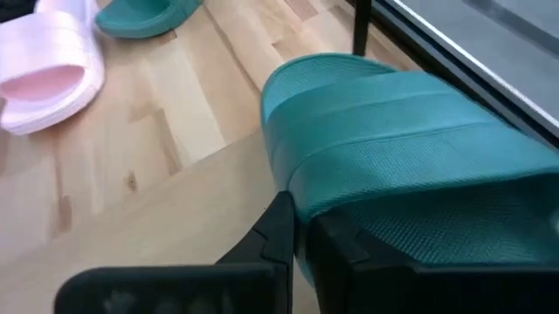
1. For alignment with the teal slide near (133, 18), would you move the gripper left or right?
Left.
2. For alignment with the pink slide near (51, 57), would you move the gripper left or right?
Left.
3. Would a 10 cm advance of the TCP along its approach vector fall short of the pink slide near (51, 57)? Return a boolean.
true
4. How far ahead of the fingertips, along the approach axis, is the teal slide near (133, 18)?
Estimated 0.275 m.
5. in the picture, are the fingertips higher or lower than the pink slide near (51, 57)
In the picture, the fingertips appear lower than the pink slide near (51, 57).
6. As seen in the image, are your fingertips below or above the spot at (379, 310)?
The fingertips appear above the spot at (379, 310) in the image.
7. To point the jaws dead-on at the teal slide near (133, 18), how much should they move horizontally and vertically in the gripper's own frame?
Shift 0.182 m to the left and 0.090 m up.
